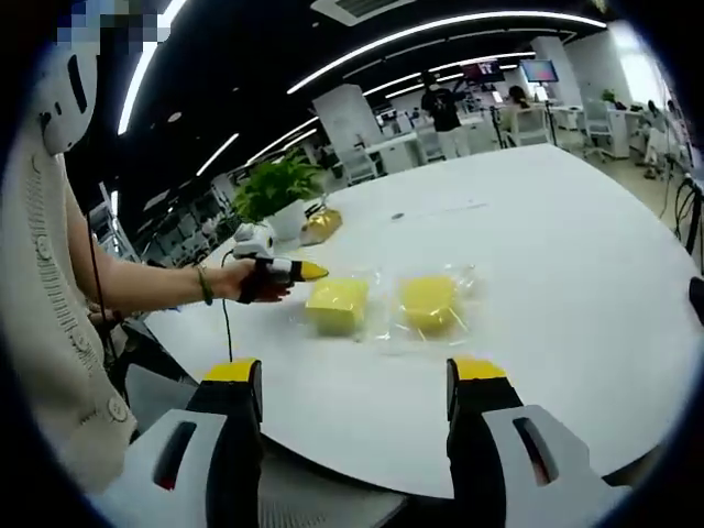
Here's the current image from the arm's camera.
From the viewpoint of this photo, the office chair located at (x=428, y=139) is 273.8 centimeters away.
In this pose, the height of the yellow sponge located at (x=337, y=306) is 4.4 centimeters.
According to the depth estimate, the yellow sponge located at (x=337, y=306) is 34.7 centimeters from the camera.
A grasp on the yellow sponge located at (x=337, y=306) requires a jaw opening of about 9.4 centimeters.
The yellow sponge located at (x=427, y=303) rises 4.1 centimeters from the table.
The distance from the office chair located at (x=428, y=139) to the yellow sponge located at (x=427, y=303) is 312.6 centimeters.
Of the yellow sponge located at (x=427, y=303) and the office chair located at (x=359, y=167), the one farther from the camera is the office chair.
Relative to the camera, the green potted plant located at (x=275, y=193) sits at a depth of 76.7 centimeters.
